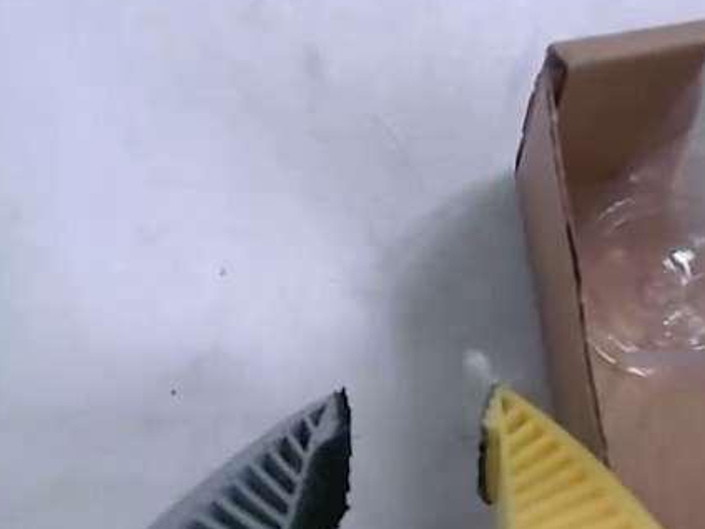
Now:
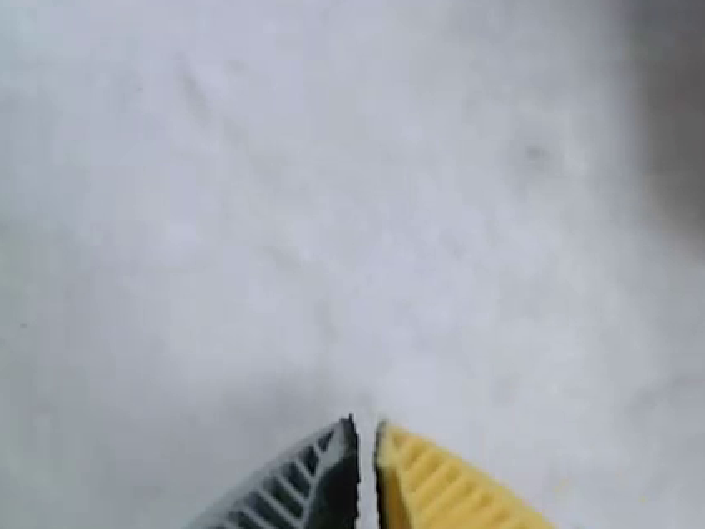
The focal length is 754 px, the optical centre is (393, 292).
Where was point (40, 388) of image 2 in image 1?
out of view
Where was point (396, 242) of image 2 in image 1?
out of view
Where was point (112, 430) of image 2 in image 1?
out of view
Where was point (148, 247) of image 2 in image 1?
out of view
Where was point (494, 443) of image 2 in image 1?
out of view
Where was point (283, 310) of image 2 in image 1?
out of view
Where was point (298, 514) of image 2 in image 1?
on the gripper
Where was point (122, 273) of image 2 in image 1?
out of view
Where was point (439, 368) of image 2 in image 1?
out of view
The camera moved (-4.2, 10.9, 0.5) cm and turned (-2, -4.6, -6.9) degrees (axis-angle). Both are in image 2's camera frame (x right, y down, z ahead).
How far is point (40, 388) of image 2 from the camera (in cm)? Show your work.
Match in image 1: out of view, so can't triangulate
Depth ≈ 18.8 cm
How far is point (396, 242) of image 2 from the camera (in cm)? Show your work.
Match in image 1: out of view, so can't triangulate
Depth ≈ 18.5 cm
